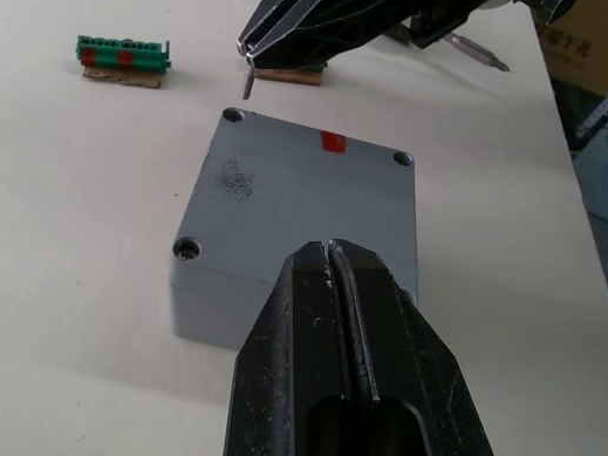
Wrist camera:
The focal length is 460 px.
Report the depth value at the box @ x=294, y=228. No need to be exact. around 150 millimetres
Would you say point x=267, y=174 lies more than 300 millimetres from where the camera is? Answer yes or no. no
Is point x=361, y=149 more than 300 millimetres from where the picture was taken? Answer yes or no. no
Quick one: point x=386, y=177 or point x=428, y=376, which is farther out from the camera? point x=386, y=177
